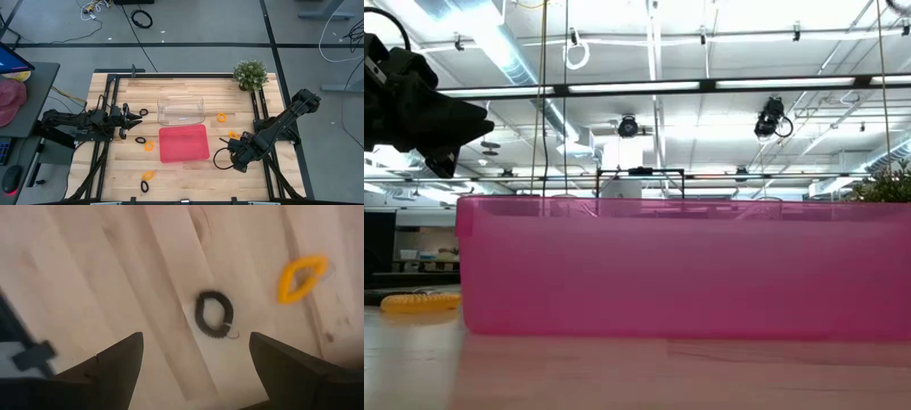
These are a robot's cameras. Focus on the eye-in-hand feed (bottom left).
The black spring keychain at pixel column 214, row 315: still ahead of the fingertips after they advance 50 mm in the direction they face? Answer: yes
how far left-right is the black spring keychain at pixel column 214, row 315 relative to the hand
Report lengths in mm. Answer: right: 30
